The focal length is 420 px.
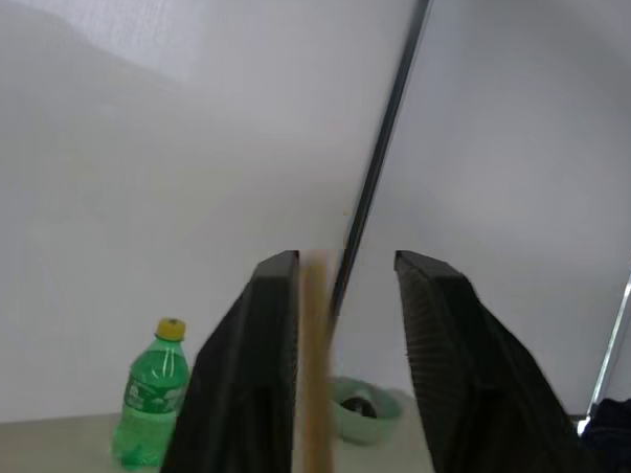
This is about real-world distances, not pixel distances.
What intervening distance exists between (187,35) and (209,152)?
0.147m

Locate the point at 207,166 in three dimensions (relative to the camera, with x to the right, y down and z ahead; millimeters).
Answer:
(-148, -96, 565)

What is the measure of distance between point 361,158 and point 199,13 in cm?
34.5

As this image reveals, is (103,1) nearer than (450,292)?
No

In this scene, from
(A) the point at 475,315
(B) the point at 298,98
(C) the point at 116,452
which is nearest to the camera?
(A) the point at 475,315

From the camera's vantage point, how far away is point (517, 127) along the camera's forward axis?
0.858 m

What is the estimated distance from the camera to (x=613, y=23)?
3.007 ft

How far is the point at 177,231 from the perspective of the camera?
1.832 feet

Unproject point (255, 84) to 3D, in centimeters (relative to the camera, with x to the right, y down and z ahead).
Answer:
(-8.3, -21.2, 57.1)

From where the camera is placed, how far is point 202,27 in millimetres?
510

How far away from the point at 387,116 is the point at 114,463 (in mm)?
630

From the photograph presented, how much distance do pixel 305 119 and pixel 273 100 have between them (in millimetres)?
64

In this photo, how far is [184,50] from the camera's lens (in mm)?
506

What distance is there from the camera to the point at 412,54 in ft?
2.303

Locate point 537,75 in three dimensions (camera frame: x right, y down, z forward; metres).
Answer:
(0.460, -0.334, 0.853)

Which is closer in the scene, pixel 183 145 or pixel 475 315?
pixel 475 315

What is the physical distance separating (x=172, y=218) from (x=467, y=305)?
52.6 cm

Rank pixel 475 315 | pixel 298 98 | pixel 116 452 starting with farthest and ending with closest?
1. pixel 298 98
2. pixel 116 452
3. pixel 475 315

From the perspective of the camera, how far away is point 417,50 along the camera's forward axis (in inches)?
27.93

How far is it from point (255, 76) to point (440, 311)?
557mm

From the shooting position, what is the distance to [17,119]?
431 mm

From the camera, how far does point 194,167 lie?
0.553m

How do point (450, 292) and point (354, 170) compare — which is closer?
point (450, 292)
